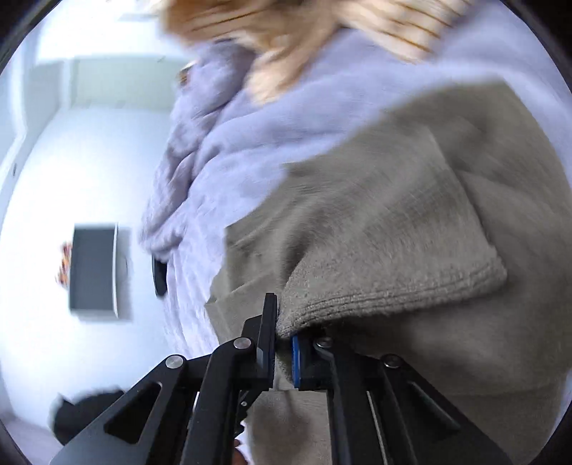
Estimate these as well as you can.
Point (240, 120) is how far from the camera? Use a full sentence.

Relative to the camera, point (240, 120) sits at a depth of 257 millimeters.

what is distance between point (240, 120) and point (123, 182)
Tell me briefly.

As the crow flies, point (240, 120) to point (123, 182) is 2002 millimeters.

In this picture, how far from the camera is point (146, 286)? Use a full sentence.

The distance between the camera and point (146, 286) comes out to 1482 millimeters.

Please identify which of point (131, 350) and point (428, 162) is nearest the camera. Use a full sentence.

Of point (428, 162) and point (131, 350), the one nearer the lens is point (428, 162).

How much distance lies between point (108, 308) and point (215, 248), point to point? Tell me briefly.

The 3D distance between point (108, 308) and point (215, 248) comes to 1503 millimeters.

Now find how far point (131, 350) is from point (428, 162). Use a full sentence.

The real-world distance between point (428, 162) and point (131, 350) is approximately 1825 millimeters.

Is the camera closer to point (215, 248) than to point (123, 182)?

Yes.

